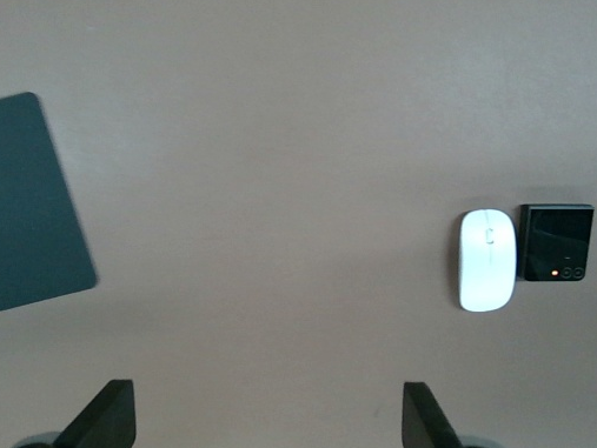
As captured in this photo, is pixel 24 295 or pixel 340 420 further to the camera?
pixel 340 420

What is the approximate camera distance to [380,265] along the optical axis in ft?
1.62

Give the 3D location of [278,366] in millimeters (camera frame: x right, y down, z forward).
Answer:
(-22, 158, 503)

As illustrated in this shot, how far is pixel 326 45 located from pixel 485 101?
17.4cm

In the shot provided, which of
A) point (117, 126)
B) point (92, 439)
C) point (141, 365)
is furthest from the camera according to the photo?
point (141, 365)

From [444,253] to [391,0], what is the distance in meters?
0.27

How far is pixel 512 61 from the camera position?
1.536ft

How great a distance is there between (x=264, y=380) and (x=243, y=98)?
11.99 inches

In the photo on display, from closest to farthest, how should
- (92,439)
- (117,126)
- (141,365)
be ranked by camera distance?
(92,439) < (117,126) < (141,365)

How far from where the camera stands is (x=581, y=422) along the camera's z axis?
530mm

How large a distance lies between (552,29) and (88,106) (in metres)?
0.47

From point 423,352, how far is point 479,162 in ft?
0.71

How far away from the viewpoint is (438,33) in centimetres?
46.1

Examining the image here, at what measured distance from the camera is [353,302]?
49.7cm

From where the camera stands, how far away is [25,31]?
1.449ft

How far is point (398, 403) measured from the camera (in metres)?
0.52

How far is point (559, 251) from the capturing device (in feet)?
1.59

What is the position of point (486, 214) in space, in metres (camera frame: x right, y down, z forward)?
(0.198, -0.010, 0.478)

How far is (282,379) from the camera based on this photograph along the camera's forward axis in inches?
19.89

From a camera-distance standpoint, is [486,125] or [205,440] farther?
[205,440]

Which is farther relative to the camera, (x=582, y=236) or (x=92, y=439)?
(x=582, y=236)

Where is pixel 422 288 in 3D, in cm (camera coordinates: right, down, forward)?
(13.5, 7.1, 49.9)

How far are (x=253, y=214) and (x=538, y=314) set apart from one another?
33.8 centimetres
